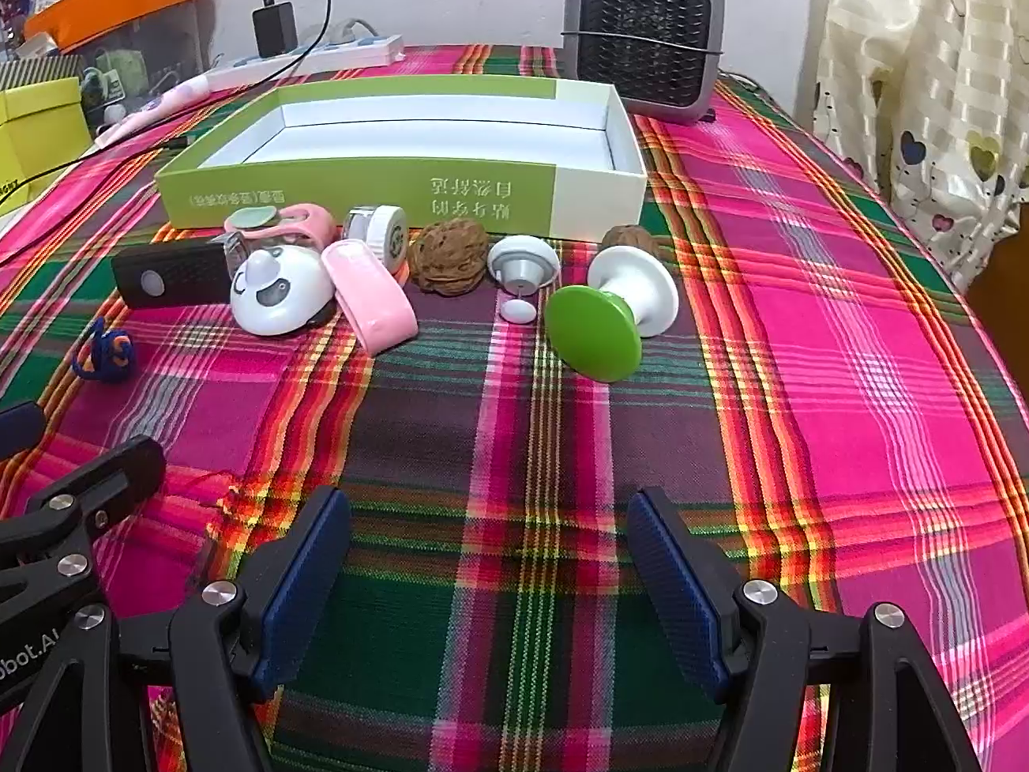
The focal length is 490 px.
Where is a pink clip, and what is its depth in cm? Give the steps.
Position in the image: (376, 306)
Edge pixels: (340, 306), (395, 279)
Size in pixels = sqrt((395 - 340)**2 + (306 - 279)**2) = 61 px
Physical size ~ 1.9 cm
Depth = focal length * physical size / size in pixels = 490 * 1.9 / 61 = 15.3 cm
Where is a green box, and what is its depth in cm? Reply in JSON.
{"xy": [459, 159], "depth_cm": 18.0}
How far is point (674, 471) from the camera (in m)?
0.129
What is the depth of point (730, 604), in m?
0.068
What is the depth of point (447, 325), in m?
0.168
